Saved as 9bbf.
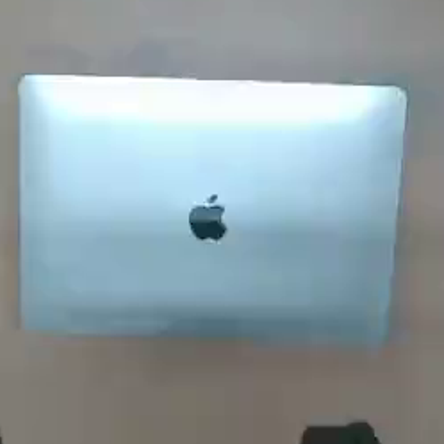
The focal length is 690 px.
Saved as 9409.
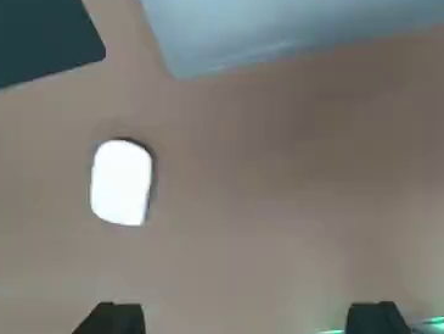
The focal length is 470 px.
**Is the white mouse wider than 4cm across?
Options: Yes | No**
Yes

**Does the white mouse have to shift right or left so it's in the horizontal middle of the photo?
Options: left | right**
right

